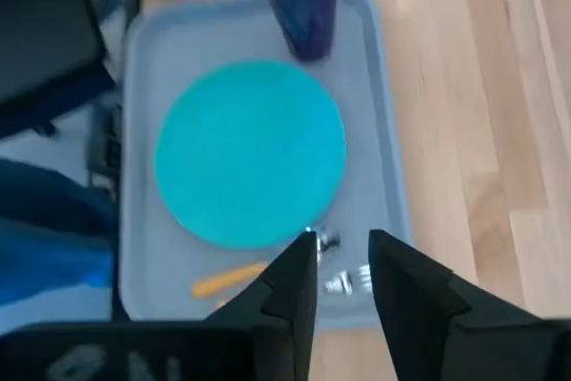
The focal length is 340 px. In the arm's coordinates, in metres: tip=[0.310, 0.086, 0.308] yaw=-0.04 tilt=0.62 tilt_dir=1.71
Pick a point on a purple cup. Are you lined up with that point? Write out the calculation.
Purple cup: pixel (306, 16)
Where the gripper would land if lowered vertically: (352, 268)
Gap right in the image ≈ -0.044 m
Gap up in the image ≈ 0.282 m
Image right, in the arm's axes = (cos(yaw), sin(yaw)) = (cos(-0.04), sin(-0.04)) = (0.999, -0.040)
Image up, in the arm's axes = (-sin(yaw), cos(yaw)) = (0.040, 0.999)
Move = gap right × image right + gap up × image up = -0.044 × (0.999, -0.040) + 0.282 × (0.040, 0.999) = (-0.033, 0.283) m
New position = tip + move = (0.310, 0.086) + (-0.033, 0.283) = (0.277, 0.369) m
Distance to move = √((-0.033)² + 0.283²) = 0.285 m
Lined up (within 0.02 m)? 0.285 ≥ 0.02, so no
